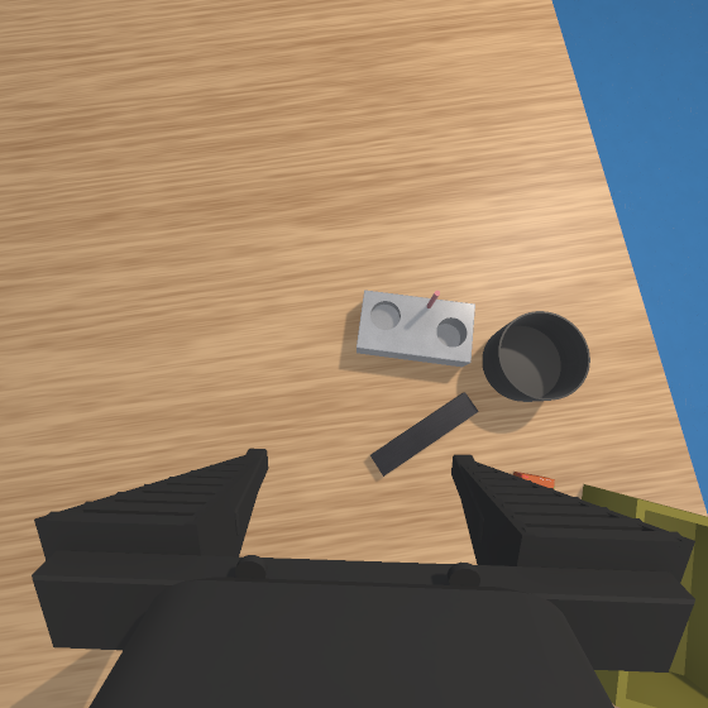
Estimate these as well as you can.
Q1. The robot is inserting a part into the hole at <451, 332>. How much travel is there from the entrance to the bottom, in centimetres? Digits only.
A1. 2

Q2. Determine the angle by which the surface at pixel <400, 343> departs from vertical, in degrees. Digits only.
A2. 90

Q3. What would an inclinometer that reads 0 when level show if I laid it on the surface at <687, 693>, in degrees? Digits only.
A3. 90

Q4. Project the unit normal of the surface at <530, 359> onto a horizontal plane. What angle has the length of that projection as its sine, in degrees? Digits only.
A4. 0

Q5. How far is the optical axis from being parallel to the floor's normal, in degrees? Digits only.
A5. 11

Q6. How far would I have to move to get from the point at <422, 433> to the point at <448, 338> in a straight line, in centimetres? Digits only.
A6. 9

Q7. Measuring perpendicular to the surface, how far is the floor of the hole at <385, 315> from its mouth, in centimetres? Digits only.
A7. 1

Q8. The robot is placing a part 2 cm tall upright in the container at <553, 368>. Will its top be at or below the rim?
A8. Yes.

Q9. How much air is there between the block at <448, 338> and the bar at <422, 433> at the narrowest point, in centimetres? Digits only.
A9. 2

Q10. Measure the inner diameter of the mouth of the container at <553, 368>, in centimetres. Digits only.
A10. 7

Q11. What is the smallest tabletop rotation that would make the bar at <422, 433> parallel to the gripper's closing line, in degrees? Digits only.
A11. 34

